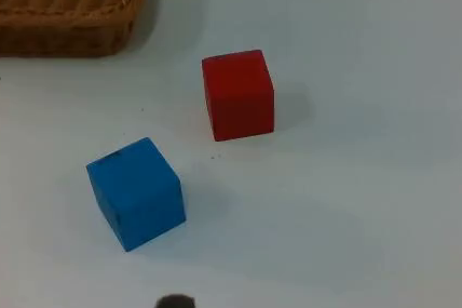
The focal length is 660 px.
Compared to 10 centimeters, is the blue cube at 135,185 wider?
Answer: Nope
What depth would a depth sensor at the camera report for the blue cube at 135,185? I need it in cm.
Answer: The image puts the blue cube at 135,185 at a depth of 44.8 centimeters.
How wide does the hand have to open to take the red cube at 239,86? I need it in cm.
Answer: In reality, the red cube at 239,86 is 5.1 centimeters wide.
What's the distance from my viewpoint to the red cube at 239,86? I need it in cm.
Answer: The distance between the lens and the red cube at 239,86 is 50.1 centimeters.
